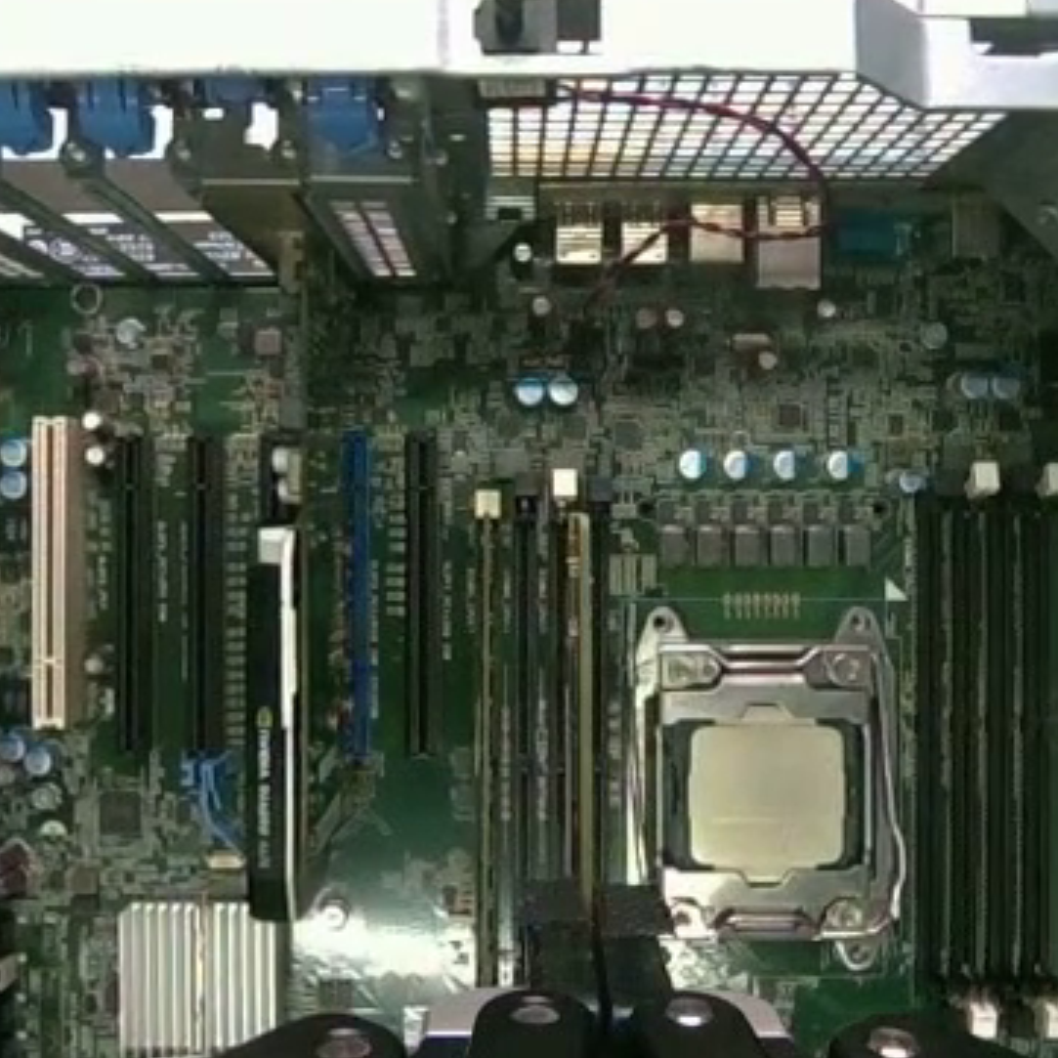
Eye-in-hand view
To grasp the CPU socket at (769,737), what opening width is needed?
Approximately 0.072 metres.
